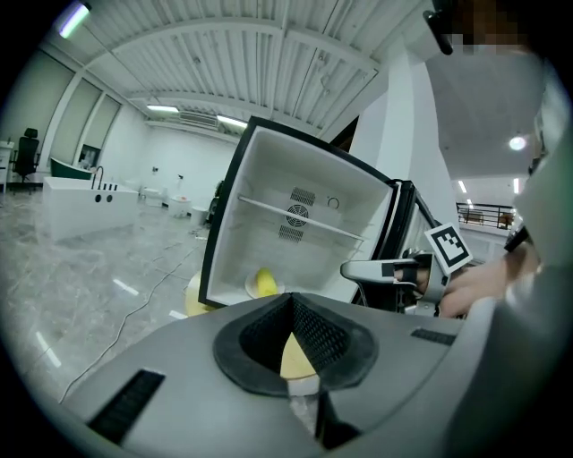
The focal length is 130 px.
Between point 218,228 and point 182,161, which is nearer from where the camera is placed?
point 218,228

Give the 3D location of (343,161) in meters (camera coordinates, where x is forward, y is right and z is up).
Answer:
(0.285, 0.129, 0.157)

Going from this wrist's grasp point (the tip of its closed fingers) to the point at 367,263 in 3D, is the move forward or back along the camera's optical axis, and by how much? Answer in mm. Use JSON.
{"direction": "forward", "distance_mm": 64}

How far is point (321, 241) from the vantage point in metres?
0.527

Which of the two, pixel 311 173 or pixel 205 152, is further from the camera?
pixel 205 152

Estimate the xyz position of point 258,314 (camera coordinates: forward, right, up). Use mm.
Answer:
(73, -18, -52)

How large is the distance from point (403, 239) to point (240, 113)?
3708 mm

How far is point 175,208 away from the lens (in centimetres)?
283.4

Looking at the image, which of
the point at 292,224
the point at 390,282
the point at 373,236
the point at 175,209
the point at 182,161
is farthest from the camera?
the point at 182,161

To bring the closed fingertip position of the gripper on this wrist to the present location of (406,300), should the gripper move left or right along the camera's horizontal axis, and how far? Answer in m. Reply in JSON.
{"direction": "right", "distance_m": 0.165}

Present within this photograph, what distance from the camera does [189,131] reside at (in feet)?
10.210

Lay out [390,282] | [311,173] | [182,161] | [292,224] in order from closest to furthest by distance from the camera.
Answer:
[390,282] → [311,173] → [292,224] → [182,161]

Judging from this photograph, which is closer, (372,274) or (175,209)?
(372,274)

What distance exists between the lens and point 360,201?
1.405 feet

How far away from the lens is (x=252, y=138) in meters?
0.254

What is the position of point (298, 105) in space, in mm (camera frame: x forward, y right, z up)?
(1898, 183, 2188)

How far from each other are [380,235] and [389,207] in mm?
84

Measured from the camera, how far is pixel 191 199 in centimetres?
336.8

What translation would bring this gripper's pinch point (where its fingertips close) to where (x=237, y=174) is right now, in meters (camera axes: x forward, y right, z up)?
(0.152, -0.113, 0.165)

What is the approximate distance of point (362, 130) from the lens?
1214 millimetres

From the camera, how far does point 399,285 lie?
0.142 meters

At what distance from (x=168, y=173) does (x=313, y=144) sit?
4828 mm

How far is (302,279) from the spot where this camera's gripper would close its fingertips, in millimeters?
452

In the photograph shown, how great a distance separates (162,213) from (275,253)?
3918 mm

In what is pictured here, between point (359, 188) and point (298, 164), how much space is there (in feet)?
0.662

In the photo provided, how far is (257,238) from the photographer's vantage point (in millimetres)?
494

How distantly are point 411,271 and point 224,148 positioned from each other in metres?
4.590
